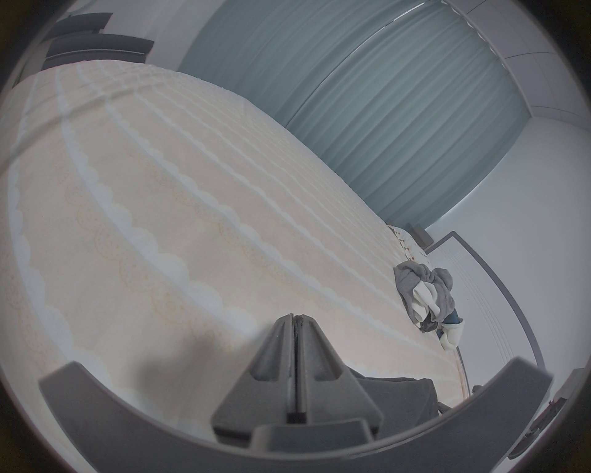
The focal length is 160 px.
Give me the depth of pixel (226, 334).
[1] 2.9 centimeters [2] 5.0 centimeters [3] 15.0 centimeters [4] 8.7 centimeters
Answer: 4
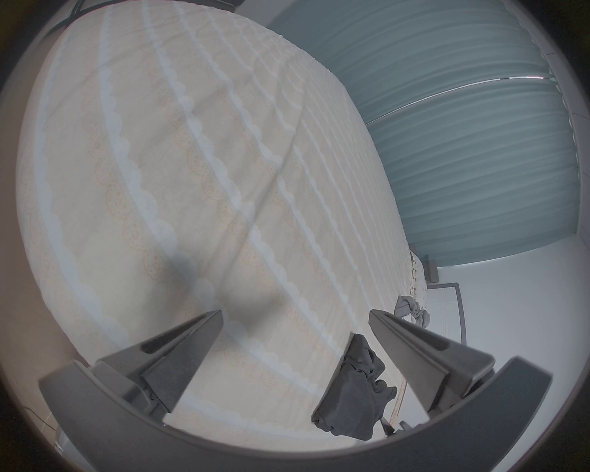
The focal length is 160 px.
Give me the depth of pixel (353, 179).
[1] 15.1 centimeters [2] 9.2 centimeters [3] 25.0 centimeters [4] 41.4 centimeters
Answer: 4
